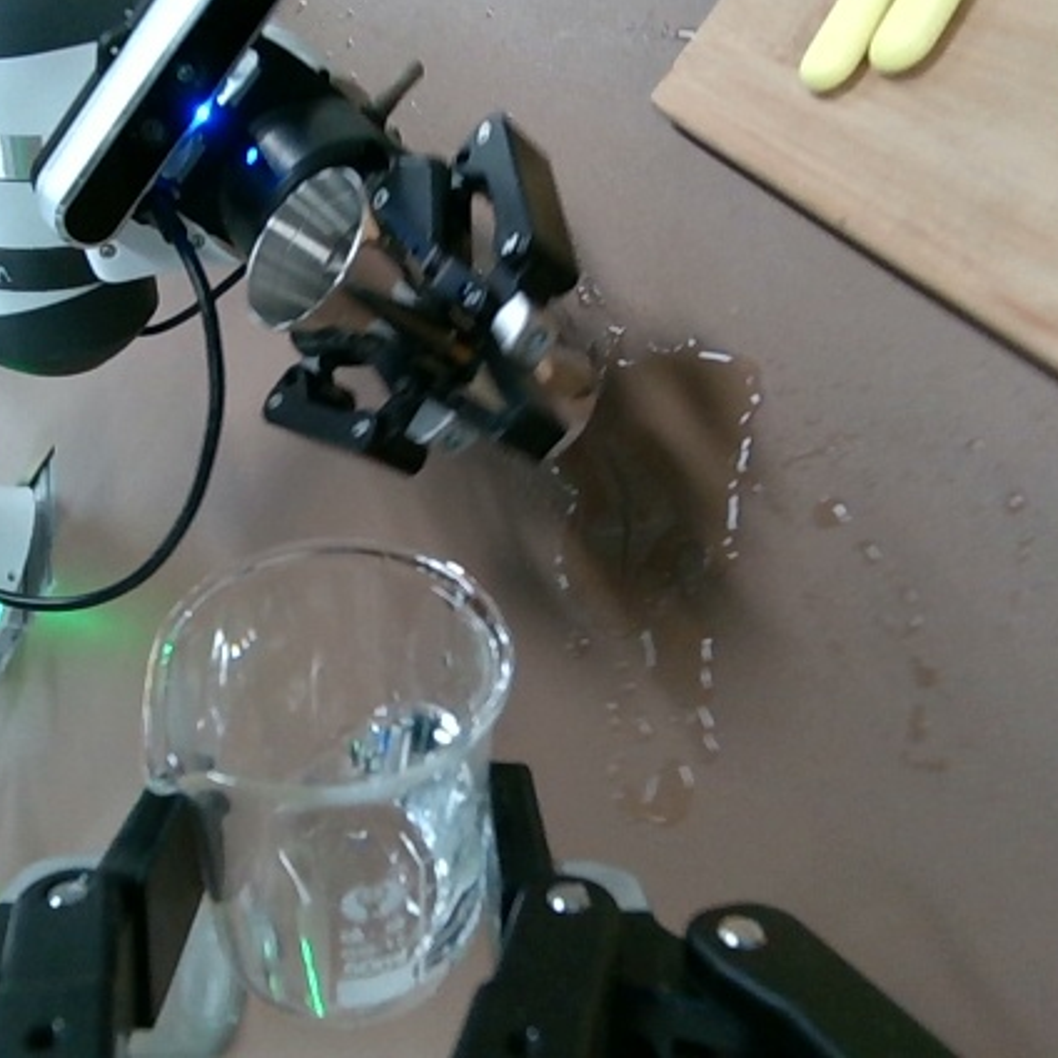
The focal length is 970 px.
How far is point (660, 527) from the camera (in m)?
0.350
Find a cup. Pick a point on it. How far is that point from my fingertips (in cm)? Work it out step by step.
Where the fingertips would meet: pixel (349, 814), depth ≈ 16.4 cm
Cup: pixel (325, 684), depth ≈ 17.2 cm
Ahead = object depth - fingertip depth = 17.2 - 16.4 = 0.8 cm
Right of the fingertips ≈ -0.5 cm
Down from the fingertips ≈ -2.0 cm
Straight-line distance = sqrt(ahead^2 + right^2 + down^2) = sqrt(0.8^2 + (-0.5)^2 + (-2.0)^2) = 2.2 cm
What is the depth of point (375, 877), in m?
0.136
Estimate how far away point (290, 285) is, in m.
0.252
